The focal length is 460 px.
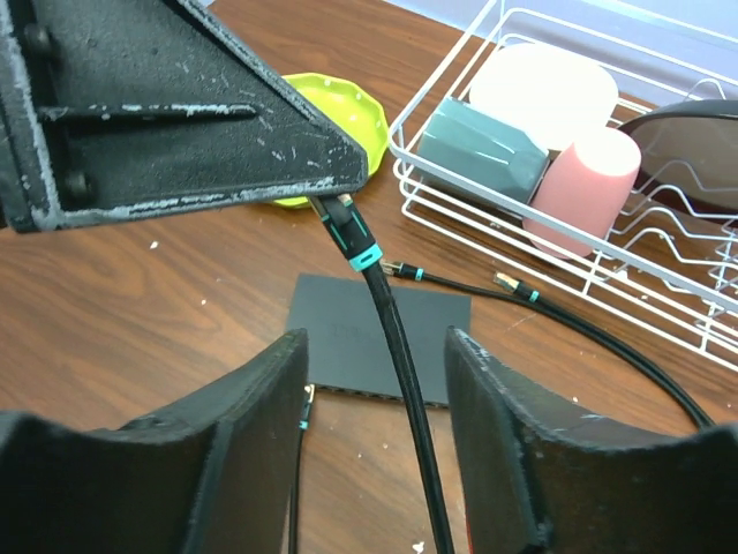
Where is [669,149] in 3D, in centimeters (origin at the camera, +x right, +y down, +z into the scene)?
(25.3, -11.7, 39.0)

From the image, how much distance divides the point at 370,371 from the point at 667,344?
27.8 centimetres

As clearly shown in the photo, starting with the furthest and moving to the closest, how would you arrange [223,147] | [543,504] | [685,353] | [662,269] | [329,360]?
[685,353] > [329,360] > [662,269] > [223,147] > [543,504]

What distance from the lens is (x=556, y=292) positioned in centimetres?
44.0

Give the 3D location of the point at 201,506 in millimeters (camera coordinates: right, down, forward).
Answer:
(-24, 30, 61)

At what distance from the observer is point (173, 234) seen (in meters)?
0.462

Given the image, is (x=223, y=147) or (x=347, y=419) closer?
(x=223, y=147)

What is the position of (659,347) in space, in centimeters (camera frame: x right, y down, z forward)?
(26.0, 5.9, 41.6)

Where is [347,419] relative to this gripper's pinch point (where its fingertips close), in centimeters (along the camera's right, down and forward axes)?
(-2.4, 9.6, 23.2)

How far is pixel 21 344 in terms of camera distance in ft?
1.330

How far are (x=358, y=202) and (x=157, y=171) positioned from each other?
38.2cm

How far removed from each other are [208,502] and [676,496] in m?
0.057

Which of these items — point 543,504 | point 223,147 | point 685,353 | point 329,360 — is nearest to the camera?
point 543,504

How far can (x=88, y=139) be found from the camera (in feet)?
0.335

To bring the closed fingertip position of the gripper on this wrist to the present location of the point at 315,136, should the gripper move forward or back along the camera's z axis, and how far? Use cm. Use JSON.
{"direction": "back", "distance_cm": 2.3}

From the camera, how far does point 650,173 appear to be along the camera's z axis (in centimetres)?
43.3

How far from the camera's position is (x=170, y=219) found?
1.544 feet

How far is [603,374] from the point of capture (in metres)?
0.403

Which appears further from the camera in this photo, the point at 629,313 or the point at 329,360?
the point at 629,313

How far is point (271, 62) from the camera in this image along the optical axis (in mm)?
586

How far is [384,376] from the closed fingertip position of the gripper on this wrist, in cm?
23.2

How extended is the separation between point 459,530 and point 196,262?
0.336 metres

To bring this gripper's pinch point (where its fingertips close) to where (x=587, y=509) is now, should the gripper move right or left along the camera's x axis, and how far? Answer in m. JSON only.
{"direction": "right", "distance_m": 0.027}

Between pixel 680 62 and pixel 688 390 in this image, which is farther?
pixel 680 62

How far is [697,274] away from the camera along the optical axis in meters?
0.446

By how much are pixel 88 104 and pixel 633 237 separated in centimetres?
48.4

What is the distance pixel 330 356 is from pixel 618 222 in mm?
321
